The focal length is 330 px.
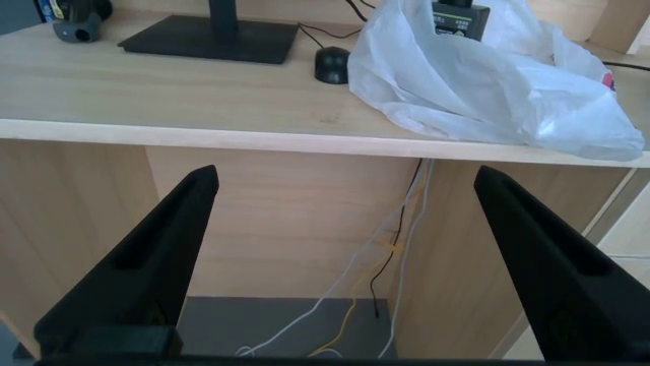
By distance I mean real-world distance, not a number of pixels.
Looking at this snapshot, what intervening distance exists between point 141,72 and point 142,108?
0.105 m

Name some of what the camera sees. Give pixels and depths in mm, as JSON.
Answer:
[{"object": "black puck", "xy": [332, 66], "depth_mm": 406}, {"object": "shopping bag", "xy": [488, 70], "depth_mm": 247}]

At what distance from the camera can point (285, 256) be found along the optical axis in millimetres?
1084

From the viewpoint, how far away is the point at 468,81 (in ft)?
0.884

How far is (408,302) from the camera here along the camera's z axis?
3.267ft

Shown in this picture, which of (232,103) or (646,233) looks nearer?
(232,103)

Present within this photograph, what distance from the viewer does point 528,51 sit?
43.5 cm

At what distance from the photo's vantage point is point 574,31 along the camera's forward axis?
0.726 metres

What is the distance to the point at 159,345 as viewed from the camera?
62 mm

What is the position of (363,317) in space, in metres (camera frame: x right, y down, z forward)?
(0.139, 0.445, 1.159)

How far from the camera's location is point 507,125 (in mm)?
270

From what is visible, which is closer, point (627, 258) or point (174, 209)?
point (174, 209)

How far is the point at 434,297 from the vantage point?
2.707 ft

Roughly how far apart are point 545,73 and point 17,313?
73.5cm

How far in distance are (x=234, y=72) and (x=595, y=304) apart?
421 mm

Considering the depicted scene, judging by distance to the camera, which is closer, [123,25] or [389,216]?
[123,25]

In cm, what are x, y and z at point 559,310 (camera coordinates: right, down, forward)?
(6.0, 3.0, 8.3)

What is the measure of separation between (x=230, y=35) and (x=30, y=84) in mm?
265
